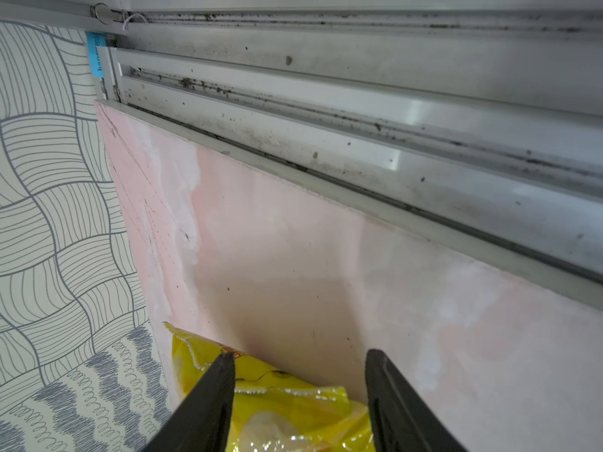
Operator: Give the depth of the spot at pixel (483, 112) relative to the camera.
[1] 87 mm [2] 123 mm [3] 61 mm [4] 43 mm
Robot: [1] 87 mm
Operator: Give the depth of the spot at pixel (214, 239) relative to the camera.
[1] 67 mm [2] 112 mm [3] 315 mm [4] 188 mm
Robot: [4] 188 mm
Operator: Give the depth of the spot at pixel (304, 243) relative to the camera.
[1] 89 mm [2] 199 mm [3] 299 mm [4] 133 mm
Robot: [4] 133 mm
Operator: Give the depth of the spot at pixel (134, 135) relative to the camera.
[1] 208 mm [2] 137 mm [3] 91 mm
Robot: [1] 208 mm
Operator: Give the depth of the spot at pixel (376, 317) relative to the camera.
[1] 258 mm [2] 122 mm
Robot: [2] 122 mm
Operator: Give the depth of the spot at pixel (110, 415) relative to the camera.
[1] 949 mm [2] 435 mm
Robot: [2] 435 mm
